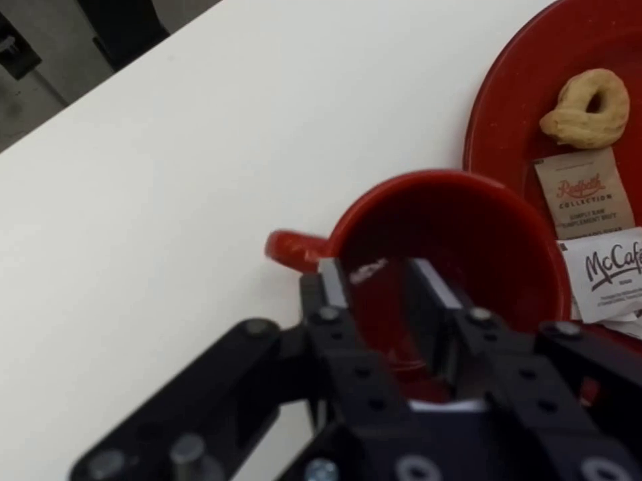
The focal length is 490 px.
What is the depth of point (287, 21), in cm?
28.9
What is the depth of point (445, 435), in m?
0.089
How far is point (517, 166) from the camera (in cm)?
26.2
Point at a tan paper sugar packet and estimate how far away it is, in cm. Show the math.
Pixel: (580, 178)
Endpoints: (572, 152), (597, 233)
Span in pixels = √((597 − 572)² + (233 − 152)²) = 85 px
Real span ≈ 4.6 cm
Depth = focal length × real span / span in pixels = 490 × 4.6 / 85 = 26.5 cm
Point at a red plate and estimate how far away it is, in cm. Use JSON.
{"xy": [636, 37], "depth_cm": 27.2}
